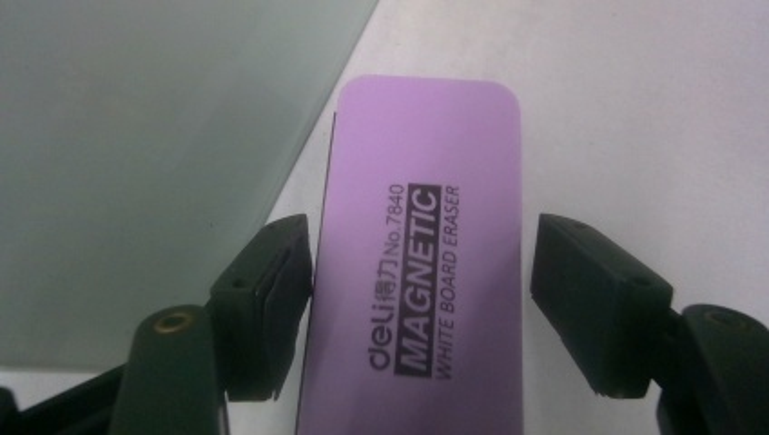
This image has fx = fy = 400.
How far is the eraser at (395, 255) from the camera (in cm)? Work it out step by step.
True size ~ 4.2 cm
Opposite edges: (318, 255), (519, 255)
Apparent size = 519 - 318 = 201 px
Distance from the camera = focal length * true size / apparent size = 400 * 4.2 / 201 = 8.4 cm
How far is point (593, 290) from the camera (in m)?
0.072
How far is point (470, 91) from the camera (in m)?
0.094
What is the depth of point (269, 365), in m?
0.068
